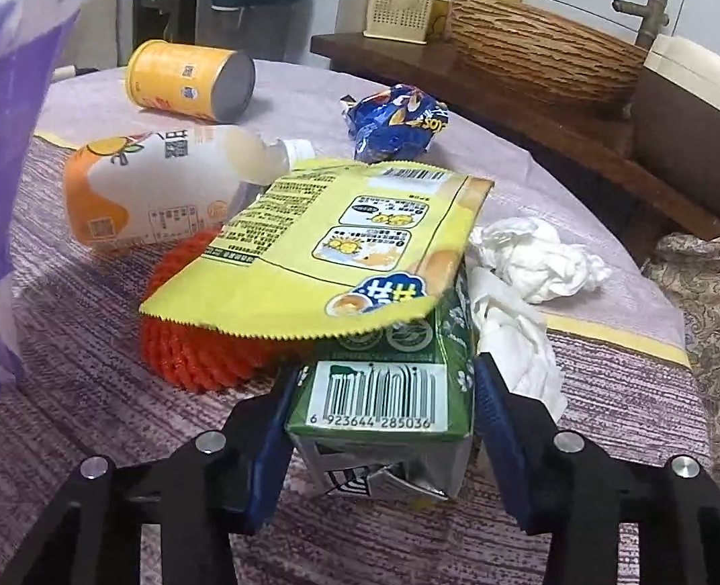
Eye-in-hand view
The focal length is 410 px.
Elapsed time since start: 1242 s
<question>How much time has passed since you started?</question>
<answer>1242 seconds</answer>
<question>How far does the yellow packet near (335, 254) lie from the point of view of this shot in m? Number only.</question>
<answer>0.128</answer>
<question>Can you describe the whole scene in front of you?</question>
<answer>I see a round table with a purplish striped cloth, cluttered with used packaging such as a yellow packet, a bottle, a can, a crumpled blue wrapper and white tissues. My gripper's two fingers are on either side of a green carton. Behind the table there is a wooden counter with a brown basin on it.</answer>
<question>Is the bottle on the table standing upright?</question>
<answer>No, the bottle is lying on its side.</answer>
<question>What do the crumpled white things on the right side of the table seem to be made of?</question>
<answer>Tissue paper</answer>
<question>I want to know how far the green carton near (372, 399) is from the camera. Report lengths in m. Number only.</question>
<answer>0.096</answer>
